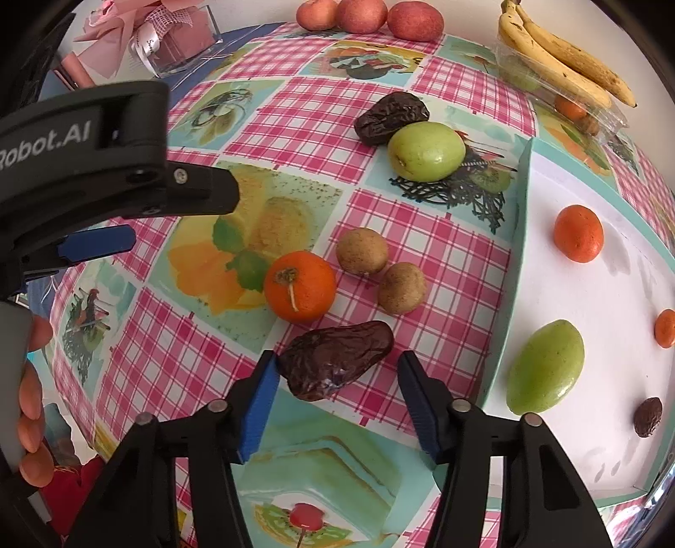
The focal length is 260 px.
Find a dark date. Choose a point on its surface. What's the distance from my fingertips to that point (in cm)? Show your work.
Where the fingertips would meet: pixel (338, 361), depth ≈ 12.9 cm
Dark date: pixel (333, 362), depth ≈ 10.6 cm
Ahead = object depth − fingertip depth = 10.6 − 12.9 = -2.3 cm
Right of the fingertips ≈ -0.3 cm
Down from the fingertips ≈ -0.6 cm
Distance = √(ahead² + right² + down²) = √((-2.3)² + (-0.3)² + (-0.6)²) = 2.4 cm
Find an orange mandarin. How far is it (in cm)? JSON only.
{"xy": [301, 287], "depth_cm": 11.3}
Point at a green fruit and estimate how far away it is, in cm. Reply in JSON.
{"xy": [426, 152], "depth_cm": 12.4}
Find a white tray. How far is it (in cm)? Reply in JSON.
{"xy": [519, 235], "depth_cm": 11.6}
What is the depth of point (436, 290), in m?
0.135
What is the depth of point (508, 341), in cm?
12.0
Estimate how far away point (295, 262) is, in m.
0.118
